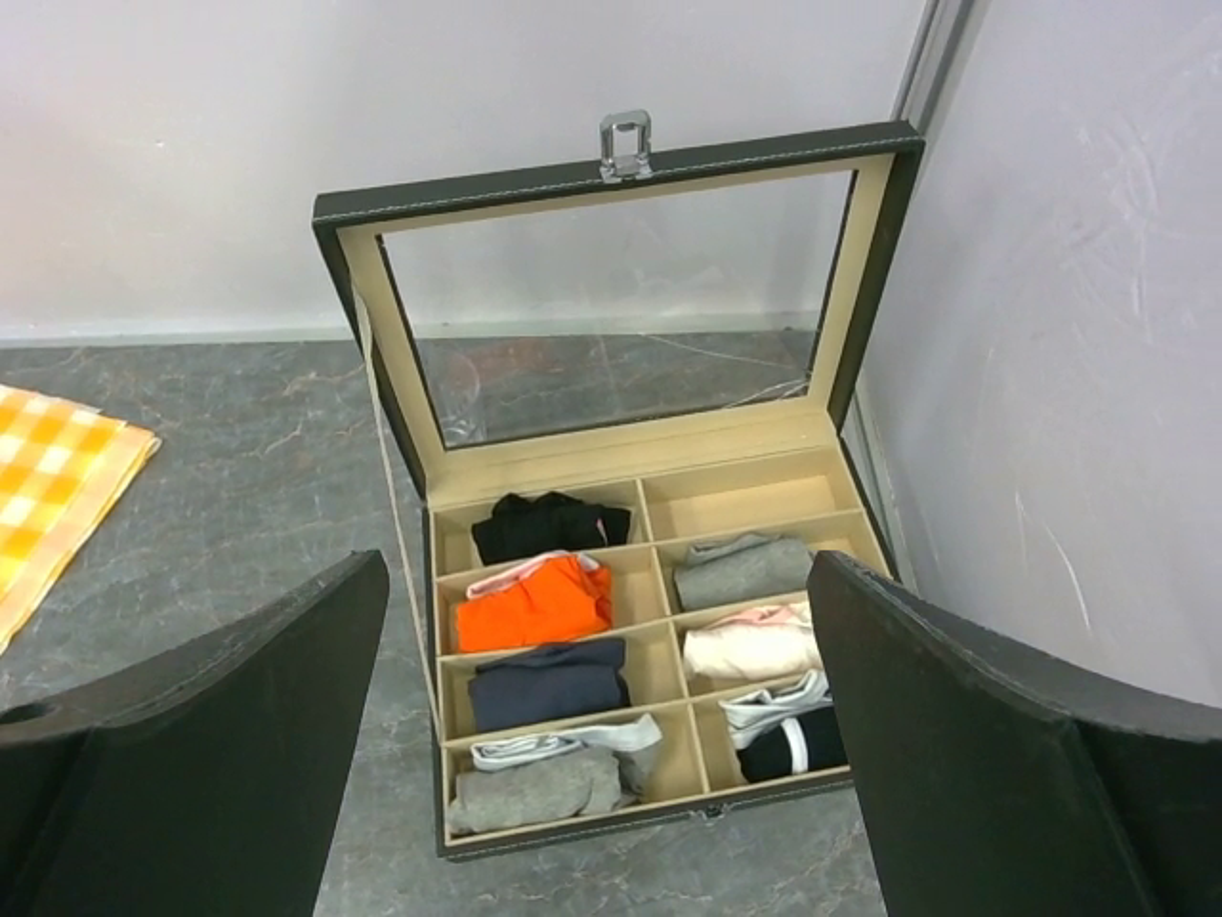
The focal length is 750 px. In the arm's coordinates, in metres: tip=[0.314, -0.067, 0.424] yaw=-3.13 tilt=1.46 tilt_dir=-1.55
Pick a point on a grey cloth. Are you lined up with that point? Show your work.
Grey cloth: at (569, 784)
Going straight down, the gripper lands at: (620, 841)
Error right in the picture ≈ -0.030 m
Error up in the picture ≈ 0.024 m
Picture right, in the arm's axes = (cos(yaw), sin(yaw)) = (cos(-3.13), sin(-3.13)) = (-1.000, -0.012)
Picture up, in the arm's axes = (-sin(yaw), cos(yaw)) = (0.012, -1.000)
Move = error right × picture right + error up × picture up = -0.030 × (-1.000, -0.012) + 0.024 × (0.012, -1.000) = (0.030, -0.024) m
New position = tip + move = (0.314, -0.067) + (0.030, -0.024) = (0.344, -0.091) m
Length of the move = √(0.030² + (-0.024)²) = 0.038 m
Lined up (within 0.02 m)? 0.038 ≥ 0.02, so no
